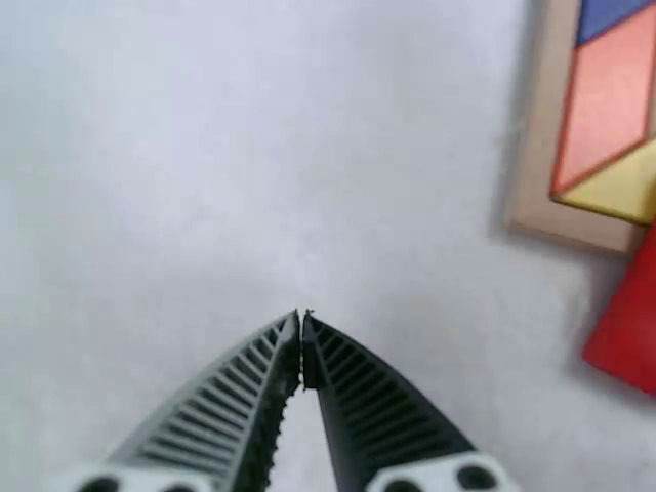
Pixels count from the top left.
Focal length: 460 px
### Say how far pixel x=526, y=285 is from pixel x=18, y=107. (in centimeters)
18.1 cm

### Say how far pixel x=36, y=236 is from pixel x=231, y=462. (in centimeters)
11.8 cm

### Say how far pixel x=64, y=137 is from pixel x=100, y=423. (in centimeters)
9.6 cm

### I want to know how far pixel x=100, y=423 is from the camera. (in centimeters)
15.2 cm

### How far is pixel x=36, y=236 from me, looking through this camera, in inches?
6.1 in

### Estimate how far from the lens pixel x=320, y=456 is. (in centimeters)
14.6 cm

